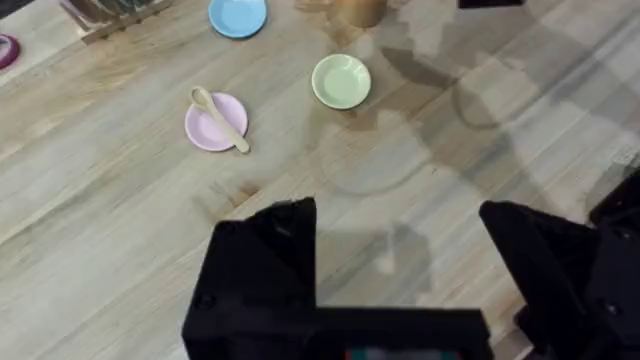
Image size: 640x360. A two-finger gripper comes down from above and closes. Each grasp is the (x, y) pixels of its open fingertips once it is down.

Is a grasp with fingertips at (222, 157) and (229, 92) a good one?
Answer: Yes

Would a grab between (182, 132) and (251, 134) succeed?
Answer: Yes

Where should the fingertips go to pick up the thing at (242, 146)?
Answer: [[185, 139], [247, 107]]

